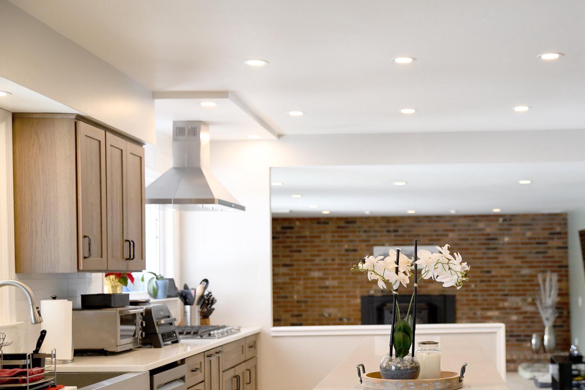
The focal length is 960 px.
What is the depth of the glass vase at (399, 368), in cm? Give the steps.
Edge pixels: (379, 366), (419, 369)
True size ≈ 14.8 cm
Size in pixels = √((419 - 379)² + (369 - 366)²) = 40 px
Depth = focal length × true size / size in pixels = 960 × 14.8 / 40 = 355.2 cm
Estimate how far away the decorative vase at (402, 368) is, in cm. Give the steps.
Edge pixels: (379, 366), (419, 369)
True size ≈ 14.8 cm
Size in pixels = √((419 - 379)² + (369 - 366)²) = 40 px
Depth = focal length × true size / size in pixels = 960 × 14.8 / 40 = 355.2 cm
